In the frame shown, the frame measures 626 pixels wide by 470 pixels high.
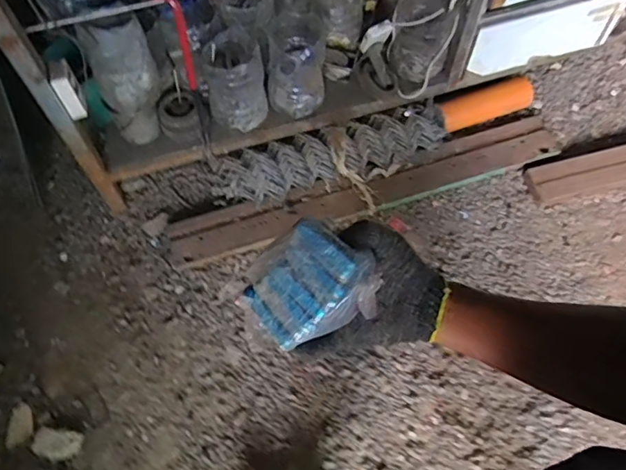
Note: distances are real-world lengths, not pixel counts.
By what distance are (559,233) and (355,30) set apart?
883mm

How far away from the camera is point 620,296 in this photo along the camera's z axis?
1.587 m

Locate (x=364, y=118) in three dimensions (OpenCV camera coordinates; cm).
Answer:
(16.2, -36.7, 167.6)

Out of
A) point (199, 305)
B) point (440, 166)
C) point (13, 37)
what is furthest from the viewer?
point (440, 166)

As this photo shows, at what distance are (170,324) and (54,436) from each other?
0.424 m

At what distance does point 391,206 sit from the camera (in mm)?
1670

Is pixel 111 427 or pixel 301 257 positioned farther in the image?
pixel 111 427

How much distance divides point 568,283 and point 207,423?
3.667 ft

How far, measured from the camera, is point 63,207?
1688 millimetres

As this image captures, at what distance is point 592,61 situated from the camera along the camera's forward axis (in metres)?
1.912

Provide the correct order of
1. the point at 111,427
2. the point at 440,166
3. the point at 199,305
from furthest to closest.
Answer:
the point at 440,166 → the point at 199,305 → the point at 111,427

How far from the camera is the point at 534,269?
1608 mm

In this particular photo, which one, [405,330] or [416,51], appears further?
[416,51]

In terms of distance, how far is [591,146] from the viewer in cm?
175.1

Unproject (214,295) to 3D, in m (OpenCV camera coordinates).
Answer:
(-0.297, 0.182, 1.559)

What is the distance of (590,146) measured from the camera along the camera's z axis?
5.733ft

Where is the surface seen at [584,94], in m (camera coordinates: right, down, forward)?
(0.940, -0.489, 1.894)

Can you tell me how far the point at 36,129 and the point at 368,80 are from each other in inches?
43.70

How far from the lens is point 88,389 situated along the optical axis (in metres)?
1.437

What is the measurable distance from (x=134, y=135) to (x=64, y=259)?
459 millimetres

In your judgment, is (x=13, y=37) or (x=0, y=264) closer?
(x=13, y=37)

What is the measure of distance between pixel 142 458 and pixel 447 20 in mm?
1444

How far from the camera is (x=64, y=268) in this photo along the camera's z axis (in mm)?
1592
